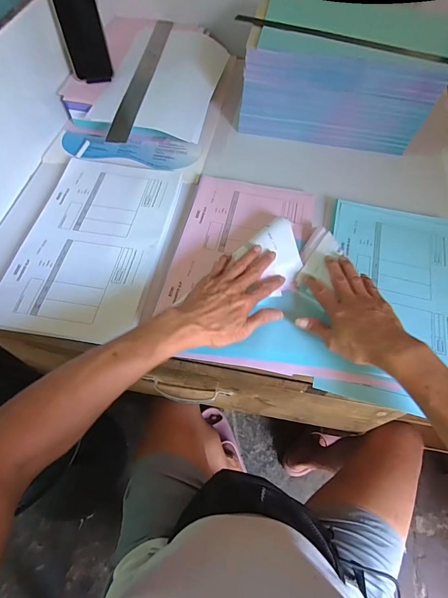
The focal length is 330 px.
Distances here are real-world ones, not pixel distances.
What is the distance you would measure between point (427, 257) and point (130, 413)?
1055mm

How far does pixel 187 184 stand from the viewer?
657 mm

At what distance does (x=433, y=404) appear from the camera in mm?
339

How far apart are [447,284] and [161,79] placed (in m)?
0.707

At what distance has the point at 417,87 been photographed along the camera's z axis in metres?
0.614

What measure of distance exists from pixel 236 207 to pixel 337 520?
57.4 centimetres

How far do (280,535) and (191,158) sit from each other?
0.670 m

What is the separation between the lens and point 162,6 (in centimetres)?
87.2

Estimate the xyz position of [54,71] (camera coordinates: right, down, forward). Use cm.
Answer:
(-33.4, -44.7, 68.9)

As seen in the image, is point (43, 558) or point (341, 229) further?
point (43, 558)

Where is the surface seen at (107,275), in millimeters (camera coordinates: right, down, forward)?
(-184, -35, 534)

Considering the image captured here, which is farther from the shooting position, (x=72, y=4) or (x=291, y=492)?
(x=291, y=492)

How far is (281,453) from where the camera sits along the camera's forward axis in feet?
3.756

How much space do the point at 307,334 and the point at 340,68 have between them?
1.674ft

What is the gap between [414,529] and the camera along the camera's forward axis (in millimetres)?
1059

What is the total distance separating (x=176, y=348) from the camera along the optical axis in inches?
15.68

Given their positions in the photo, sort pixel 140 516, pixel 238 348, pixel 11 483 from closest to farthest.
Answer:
pixel 11 483
pixel 238 348
pixel 140 516

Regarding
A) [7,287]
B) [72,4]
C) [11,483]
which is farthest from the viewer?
[72,4]

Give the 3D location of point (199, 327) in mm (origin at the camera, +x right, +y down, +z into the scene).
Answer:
(-30, 36, 407)

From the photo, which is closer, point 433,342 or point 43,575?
point 433,342

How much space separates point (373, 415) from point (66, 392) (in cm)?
50.2

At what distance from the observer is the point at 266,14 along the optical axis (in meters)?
0.674

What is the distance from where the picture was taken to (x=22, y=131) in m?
0.629
